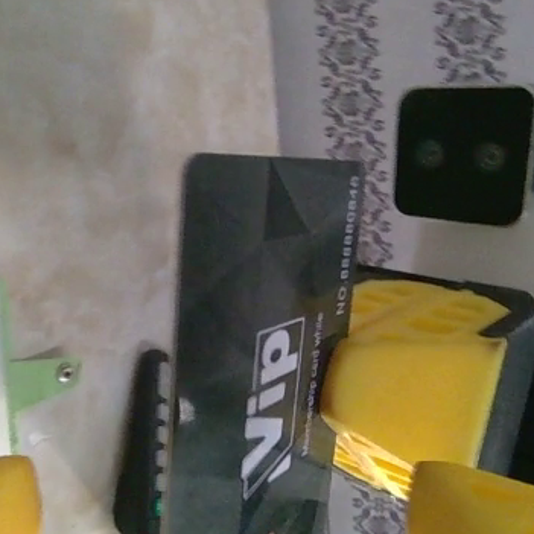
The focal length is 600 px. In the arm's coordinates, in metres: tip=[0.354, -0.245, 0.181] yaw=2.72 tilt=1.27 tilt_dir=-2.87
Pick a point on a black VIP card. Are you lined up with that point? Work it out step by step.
Black VIP card: pixel (250, 343)
Going straight down, the gripper lands at: (219, 489)
Gap right in the picture ≈ -0.003 m
Gap up in the picture ≈ 0.023 m
Picture right, in the arm's axes = (cos(yaw), sin(yaw)) = (cos(2.72), sin(2.72)) = (-0.912, 0.409)
Picture up, in the arm's axes = (-sin(yaw), cos(yaw)) = (-0.409, -0.912)
Move = gap right · picture right + gap up · picture up = -0.003 · (-0.912, 0.409) + 0.023 · (-0.409, -0.912) = (-0.007, -0.022) m
New position = tip + move = (0.354, -0.245) + (-0.007, -0.022) = (0.347, -0.267) m
Distance to move = √((-0.007)² + (-0.022)²) = 0.023 m
Lined up (within 0.02 m)? 0.023 ≥ 0.02, so no
